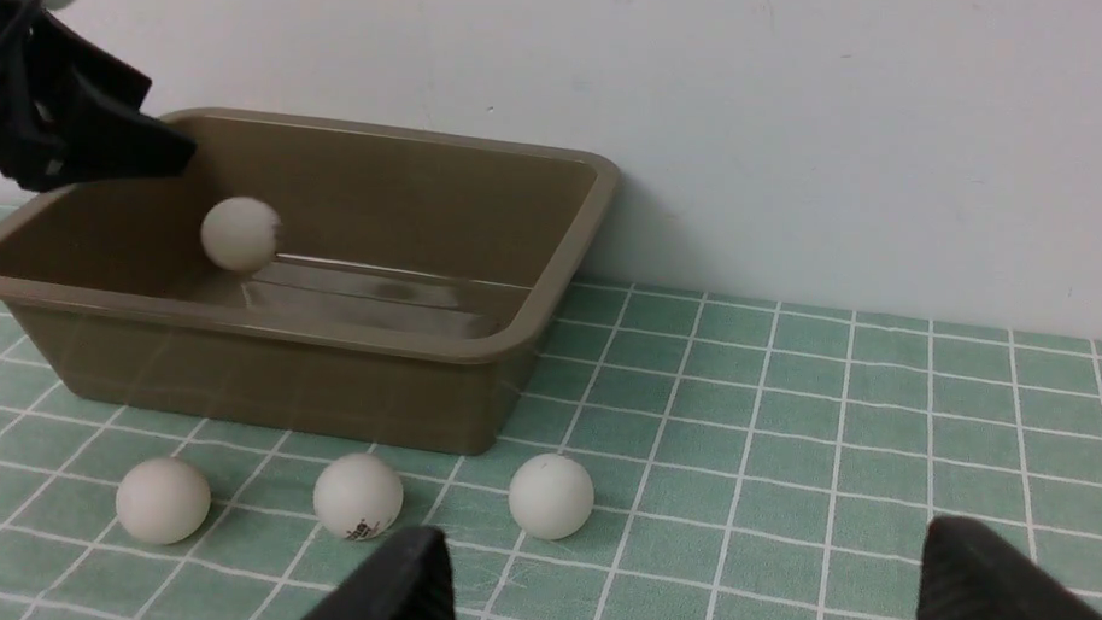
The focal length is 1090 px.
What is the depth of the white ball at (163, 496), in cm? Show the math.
Real size ≈ 4.0 cm
Opposite edges: (163, 457), (163, 544)
Size in the image = 544 − 457 = 87 px
Depth = focal length × real size ÷ size in the image = 1090 × 4.0 ÷ 87 = 50.1 cm
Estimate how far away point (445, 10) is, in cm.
64.2
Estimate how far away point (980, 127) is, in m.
0.617
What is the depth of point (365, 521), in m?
0.505
